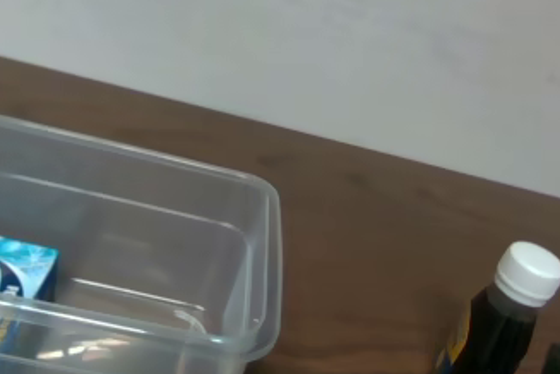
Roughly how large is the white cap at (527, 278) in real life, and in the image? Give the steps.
Real size ≈ 3.1 cm
Opposite edges: (516, 301), (542, 248)
Apparent size = √((542 − 516)² + (301 − 248)²) = 59 px
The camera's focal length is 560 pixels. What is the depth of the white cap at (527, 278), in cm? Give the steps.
Distance = focal length × real size ÷ apparent size = 560 × 3.1 ÷ 59 = 29.4 cm
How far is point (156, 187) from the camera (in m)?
0.307
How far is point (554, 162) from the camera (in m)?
0.623
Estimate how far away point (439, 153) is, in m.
0.625
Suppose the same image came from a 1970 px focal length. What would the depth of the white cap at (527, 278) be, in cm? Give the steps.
Distance = focal length × real size ÷ apparent size = 1970 × 3.1 ÷ 59 = 103.5 cm
